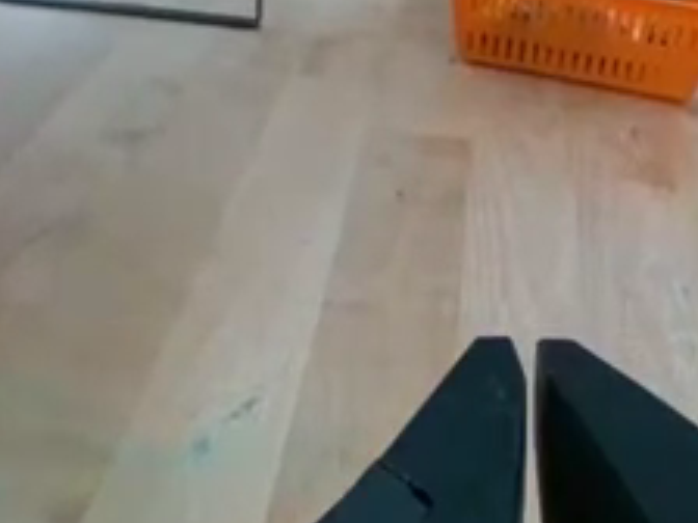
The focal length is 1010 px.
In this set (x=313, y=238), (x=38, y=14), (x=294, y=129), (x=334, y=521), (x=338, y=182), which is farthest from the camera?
(x=38, y=14)

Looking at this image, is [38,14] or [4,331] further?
[38,14]

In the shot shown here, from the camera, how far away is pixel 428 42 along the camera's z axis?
560 mm

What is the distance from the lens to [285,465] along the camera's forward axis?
29.4 centimetres

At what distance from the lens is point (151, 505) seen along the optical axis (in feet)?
0.921

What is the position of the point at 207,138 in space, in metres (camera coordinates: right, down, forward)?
(-0.062, -0.055, 0.454)

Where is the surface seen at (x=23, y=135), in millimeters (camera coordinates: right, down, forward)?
(-141, -55, 447)

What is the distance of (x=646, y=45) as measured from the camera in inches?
19.42

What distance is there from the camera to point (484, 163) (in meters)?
0.449

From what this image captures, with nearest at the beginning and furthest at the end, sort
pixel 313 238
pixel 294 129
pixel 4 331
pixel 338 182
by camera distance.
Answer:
pixel 4 331, pixel 313 238, pixel 338 182, pixel 294 129

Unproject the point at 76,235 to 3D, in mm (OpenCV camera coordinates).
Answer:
(-101, -10, 385)

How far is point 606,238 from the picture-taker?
402 mm

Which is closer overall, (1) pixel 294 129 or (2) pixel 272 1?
(1) pixel 294 129

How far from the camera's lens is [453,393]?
9.0 centimetres

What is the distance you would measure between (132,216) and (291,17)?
225 millimetres

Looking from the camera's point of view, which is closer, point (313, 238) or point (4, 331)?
point (4, 331)

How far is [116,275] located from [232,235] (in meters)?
0.047

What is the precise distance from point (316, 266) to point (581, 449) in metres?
0.296

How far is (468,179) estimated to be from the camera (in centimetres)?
43.8

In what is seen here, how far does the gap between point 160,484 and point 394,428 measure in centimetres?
7.0

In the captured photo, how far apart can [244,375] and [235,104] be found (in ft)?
0.635

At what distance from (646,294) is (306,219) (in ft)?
0.440

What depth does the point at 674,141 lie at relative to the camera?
1.569ft
